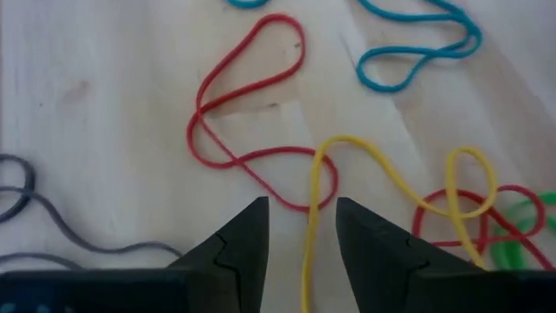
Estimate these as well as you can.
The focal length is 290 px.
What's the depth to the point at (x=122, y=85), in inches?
Around 5.4 inches.
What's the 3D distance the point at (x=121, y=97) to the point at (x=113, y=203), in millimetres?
Around 50 millimetres.
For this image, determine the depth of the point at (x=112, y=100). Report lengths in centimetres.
Around 13.4 centimetres.
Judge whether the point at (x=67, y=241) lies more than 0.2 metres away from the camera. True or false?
False.
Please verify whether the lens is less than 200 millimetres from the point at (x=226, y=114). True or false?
True.
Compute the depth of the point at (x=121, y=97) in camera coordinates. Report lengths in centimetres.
Around 13.5 centimetres.
